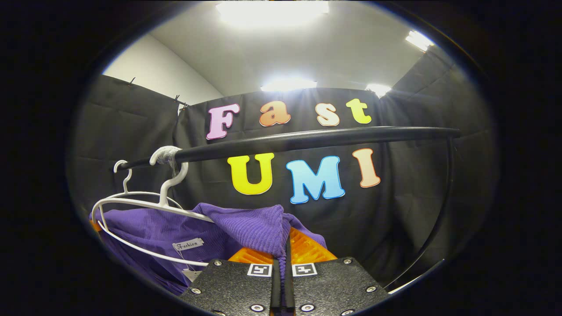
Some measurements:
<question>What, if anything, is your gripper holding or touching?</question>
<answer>The gripper appears to be holding or touching part of a purple knitted garment.</answer>
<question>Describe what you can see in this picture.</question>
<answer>A wide-angle view shows a purple garment by a black clothes rail with white hangers, in front of a dark backdrop with colourful letters spelling "Fast UMI".</answer>
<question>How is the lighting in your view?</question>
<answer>Bright, from overhead lights.</answer>
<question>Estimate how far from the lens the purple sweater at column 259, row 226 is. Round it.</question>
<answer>5 inches</answer>
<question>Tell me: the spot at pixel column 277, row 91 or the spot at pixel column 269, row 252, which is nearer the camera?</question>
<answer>the spot at pixel column 269, row 252</answer>
